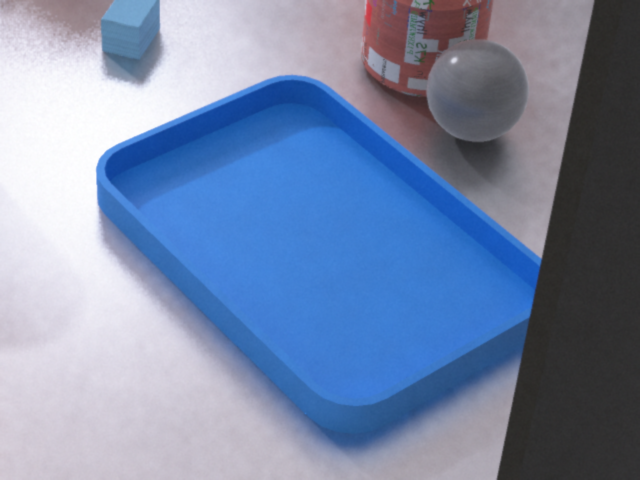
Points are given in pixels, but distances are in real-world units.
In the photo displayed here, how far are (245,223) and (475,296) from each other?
150 millimetres

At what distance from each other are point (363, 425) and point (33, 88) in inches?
14.29

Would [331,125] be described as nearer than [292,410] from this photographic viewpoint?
No

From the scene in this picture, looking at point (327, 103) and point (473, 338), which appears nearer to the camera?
point (473, 338)

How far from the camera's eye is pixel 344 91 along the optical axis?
1152 millimetres

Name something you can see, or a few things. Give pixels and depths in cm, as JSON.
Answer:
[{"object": "ball", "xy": [477, 90], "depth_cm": 107.4}]

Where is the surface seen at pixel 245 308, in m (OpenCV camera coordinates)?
(-0.044, 0.040, 0.989)

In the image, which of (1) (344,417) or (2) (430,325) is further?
(2) (430,325)

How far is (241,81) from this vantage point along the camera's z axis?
1153mm

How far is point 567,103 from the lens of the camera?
1.157m

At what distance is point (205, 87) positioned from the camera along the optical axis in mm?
1146

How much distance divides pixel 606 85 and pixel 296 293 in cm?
55.9

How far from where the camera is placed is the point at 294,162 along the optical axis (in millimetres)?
1089

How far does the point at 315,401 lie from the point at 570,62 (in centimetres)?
38.8

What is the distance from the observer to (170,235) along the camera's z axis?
1.031m

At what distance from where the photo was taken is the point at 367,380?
953mm

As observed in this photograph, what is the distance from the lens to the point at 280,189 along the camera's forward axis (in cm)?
106.9

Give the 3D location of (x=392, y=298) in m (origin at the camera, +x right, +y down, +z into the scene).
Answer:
(0.043, 0.035, 1.003)
